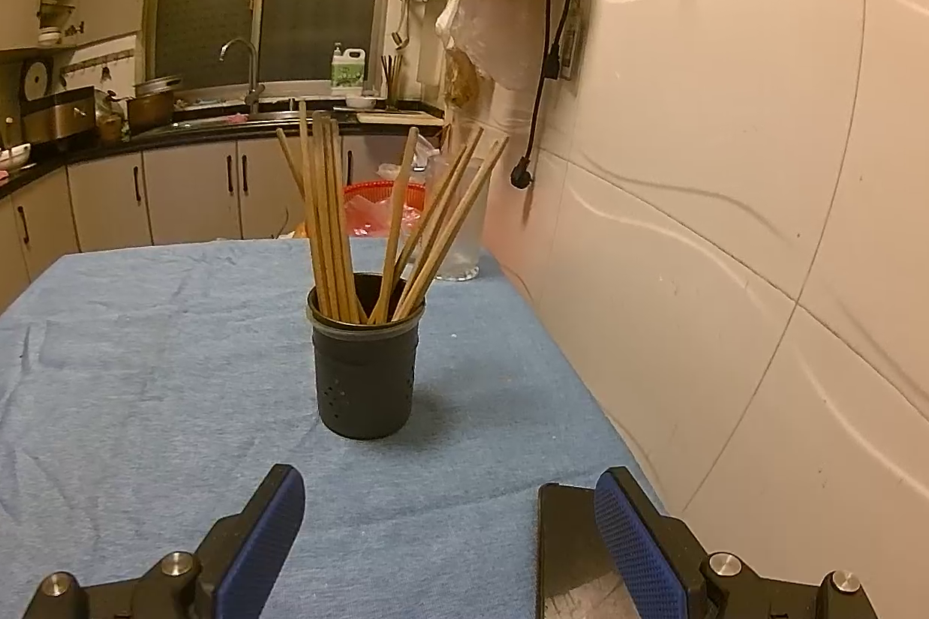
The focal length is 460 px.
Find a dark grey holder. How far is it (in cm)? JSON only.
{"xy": [365, 374], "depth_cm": 30.6}
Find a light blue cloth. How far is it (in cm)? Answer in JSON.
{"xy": [139, 417], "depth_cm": 31.7}
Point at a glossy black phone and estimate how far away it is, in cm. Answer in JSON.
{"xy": [593, 612], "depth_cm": 22.4}
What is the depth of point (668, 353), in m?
0.45
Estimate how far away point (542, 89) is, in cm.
67.3
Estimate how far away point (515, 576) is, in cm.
25.1
